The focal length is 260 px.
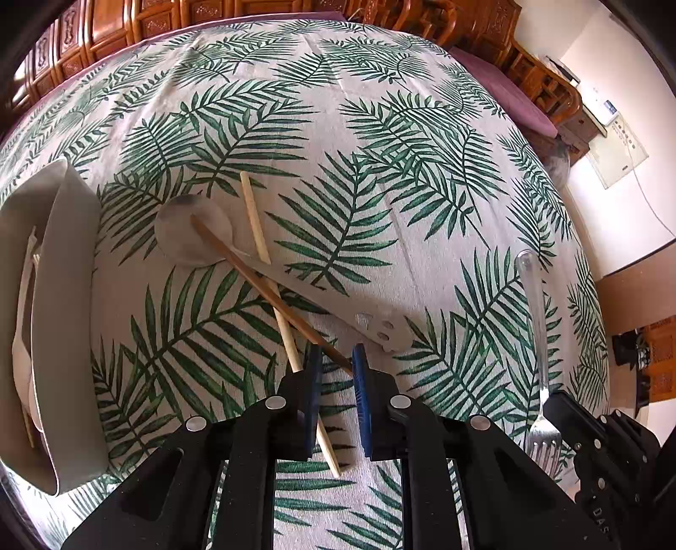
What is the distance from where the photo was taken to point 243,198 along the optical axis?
15.2 cm

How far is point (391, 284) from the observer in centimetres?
15.4

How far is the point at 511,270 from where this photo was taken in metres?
0.180

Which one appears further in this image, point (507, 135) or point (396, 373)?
point (507, 135)

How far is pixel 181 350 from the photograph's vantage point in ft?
0.393

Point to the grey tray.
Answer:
(68, 322)

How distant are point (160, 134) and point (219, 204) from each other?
111 millimetres

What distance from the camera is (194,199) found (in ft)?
0.479

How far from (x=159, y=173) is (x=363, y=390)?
0.196m

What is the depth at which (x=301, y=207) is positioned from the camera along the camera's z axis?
0.158m

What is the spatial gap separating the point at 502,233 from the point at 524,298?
5.8 centimetres

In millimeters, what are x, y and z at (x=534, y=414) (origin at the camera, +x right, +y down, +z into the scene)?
(158, 102, 146)

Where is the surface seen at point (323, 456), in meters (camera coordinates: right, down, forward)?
(-0.008, 0.089, 0.118)

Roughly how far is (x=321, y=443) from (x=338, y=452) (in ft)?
0.036

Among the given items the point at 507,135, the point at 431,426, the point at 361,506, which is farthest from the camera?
the point at 507,135

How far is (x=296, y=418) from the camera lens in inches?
2.94

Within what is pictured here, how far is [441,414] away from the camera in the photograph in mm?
136

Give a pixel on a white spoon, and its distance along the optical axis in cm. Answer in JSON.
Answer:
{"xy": [181, 235], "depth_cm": 13.7}

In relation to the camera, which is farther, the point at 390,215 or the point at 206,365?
the point at 390,215
